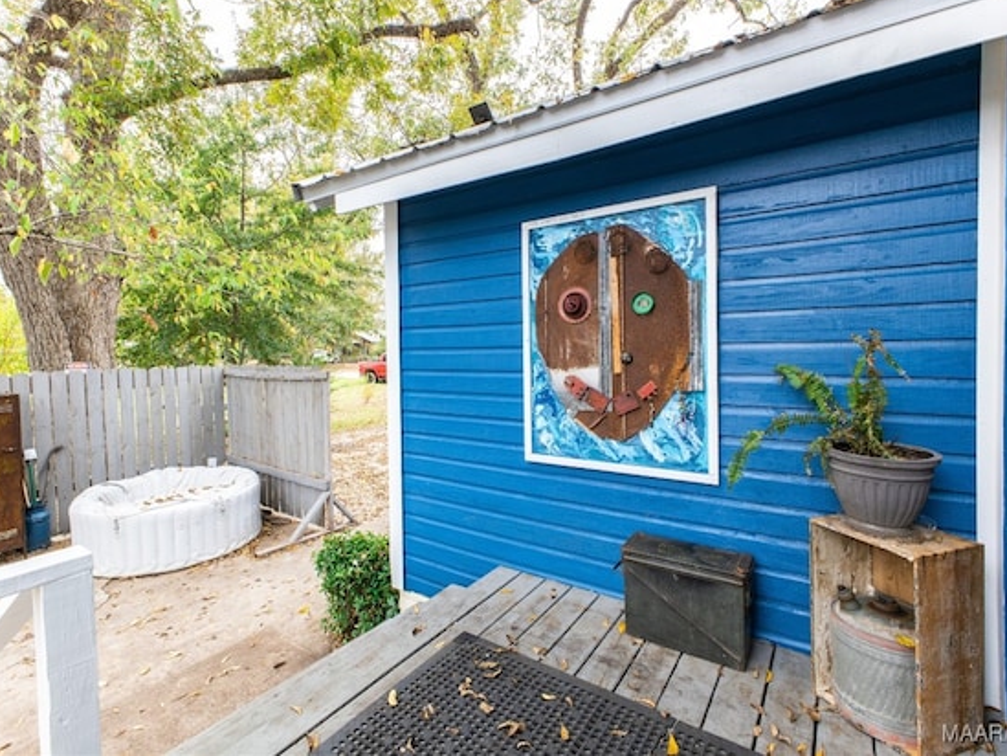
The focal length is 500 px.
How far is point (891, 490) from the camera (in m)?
1.516
